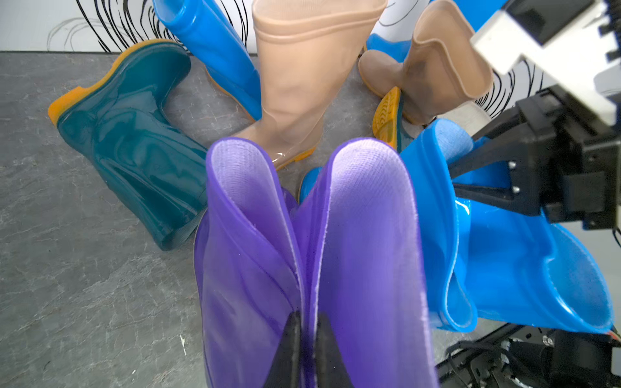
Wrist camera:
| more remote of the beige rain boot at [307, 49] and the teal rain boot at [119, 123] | the teal rain boot |
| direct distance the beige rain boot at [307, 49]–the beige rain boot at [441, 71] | 25.5 centimetres |
